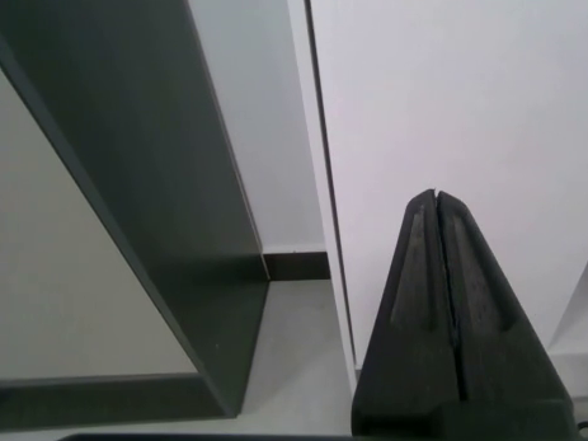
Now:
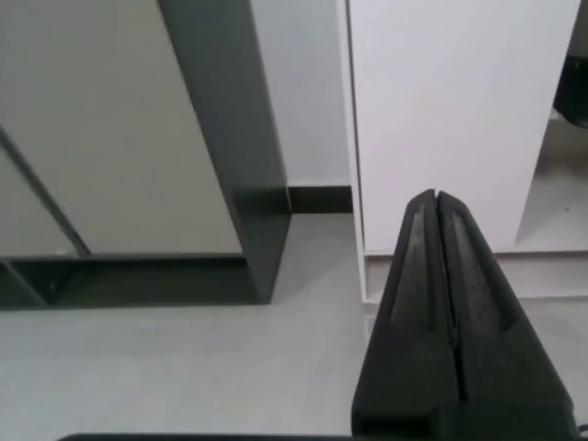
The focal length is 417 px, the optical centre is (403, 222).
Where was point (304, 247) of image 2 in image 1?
[284, 329]
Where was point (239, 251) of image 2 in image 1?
[195, 368]
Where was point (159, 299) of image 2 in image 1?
[100, 415]
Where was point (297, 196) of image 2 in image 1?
[276, 262]
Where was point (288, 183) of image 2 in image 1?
[264, 250]
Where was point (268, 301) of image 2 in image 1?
[238, 412]
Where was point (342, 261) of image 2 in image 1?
[330, 348]
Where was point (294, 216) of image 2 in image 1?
[272, 285]
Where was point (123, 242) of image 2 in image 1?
[39, 366]
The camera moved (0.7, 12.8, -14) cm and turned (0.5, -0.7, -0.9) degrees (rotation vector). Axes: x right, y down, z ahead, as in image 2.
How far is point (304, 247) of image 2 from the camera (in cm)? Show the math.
Same point in image 1: (284, 329)
Lens distortion: small
With the camera's turn undone = (284, 329) rotated by (-0.5, 0.7, 0.9) degrees = (288, 331)
Parallax in y = 331 - 247 = 84 px
Pixels from centre = 331 - 222 = 109 px
Depth = (focal length * move down - pixels from centre * move ahead) / parallax = (417 * 12.8 - 109 * (-14)) / 84 = (5337.6 - (-1526)) / 84 = 6863.6 / 84 = 81.7 cm
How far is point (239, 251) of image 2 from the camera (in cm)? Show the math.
Same point in image 1: (195, 368)
Lens distortion: small
With the camera's turn undone = (195, 368) rotated by (-0.5, 0.7, 0.9) degrees = (198, 368)
Parallax in y = 368 - 251 = 117 px
Pixels from centre = 368 - 222 = 146 px
Depth = (focal length * move down - pixels from centre * move ahead) / parallax = (417 * 12.8 - 146 * (-14)) / 117 = (5337.6 - (-2044)) / 117 = 7381.6 / 117 = 63.1 cm
